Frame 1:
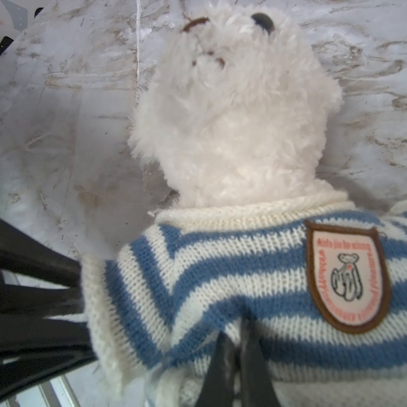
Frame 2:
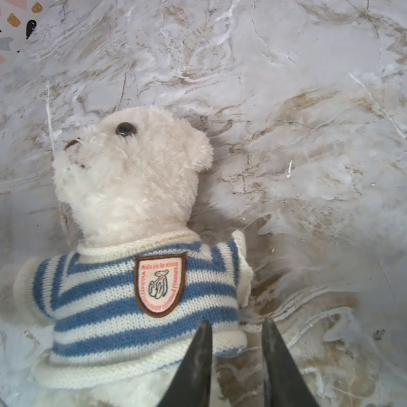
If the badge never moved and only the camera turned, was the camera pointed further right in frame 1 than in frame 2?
no
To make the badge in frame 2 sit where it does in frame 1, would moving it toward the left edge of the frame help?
no
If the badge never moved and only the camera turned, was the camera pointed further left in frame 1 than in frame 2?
yes
